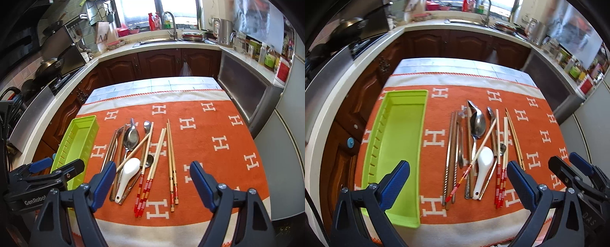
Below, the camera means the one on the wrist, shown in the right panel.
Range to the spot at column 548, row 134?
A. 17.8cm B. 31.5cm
B.
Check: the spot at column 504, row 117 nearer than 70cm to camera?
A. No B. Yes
B.
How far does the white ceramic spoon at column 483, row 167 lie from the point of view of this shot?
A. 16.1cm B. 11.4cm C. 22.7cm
C.
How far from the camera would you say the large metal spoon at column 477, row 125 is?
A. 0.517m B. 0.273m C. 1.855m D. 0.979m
B.
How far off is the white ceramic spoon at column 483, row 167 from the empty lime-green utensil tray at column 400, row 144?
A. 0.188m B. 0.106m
A.
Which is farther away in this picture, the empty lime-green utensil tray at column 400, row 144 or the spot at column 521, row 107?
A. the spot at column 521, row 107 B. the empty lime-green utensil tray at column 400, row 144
A.
